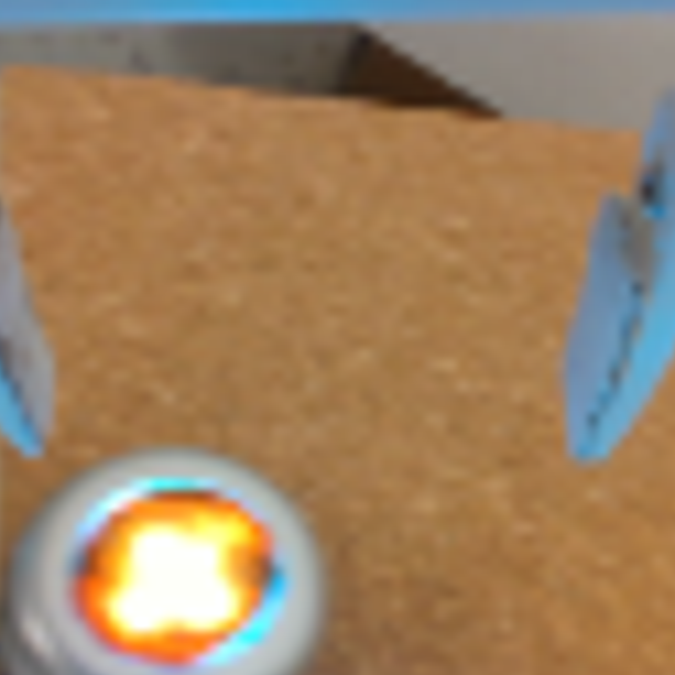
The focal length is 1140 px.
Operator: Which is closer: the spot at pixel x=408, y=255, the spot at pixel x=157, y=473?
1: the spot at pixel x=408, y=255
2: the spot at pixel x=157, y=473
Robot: 2
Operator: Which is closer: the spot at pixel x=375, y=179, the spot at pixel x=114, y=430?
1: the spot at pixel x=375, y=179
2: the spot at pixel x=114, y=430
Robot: 2
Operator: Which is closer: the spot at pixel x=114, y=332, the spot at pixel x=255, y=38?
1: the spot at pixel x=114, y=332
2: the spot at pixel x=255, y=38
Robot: 1
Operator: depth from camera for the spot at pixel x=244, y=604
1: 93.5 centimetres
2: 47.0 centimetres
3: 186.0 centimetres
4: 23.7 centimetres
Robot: 4
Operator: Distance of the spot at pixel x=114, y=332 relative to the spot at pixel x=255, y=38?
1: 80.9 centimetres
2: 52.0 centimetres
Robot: 1
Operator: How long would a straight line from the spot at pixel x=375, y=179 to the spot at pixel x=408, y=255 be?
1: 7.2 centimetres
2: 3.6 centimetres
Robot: 2
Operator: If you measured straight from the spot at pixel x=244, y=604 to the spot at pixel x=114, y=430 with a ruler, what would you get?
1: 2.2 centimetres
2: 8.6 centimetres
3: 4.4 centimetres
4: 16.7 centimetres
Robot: 2
